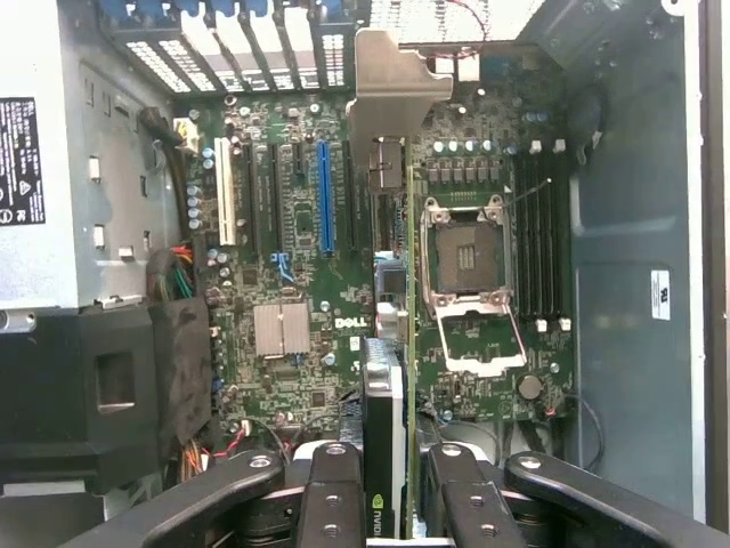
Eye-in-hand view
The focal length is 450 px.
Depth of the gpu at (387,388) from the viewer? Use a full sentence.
From where the picture was taken, the gpu at (387,388) is about 12.7 centimeters away.
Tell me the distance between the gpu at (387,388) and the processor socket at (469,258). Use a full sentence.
Measured point to point, the gpu at (387,388) and the processor socket at (469,258) are 27.1 centimeters apart.
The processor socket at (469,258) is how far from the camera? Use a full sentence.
Measured from the camera, the processor socket at (469,258) is 38.0 centimeters away.
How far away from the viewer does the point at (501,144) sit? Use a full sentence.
The point at (501,144) sits 37.8 centimeters from the camera.
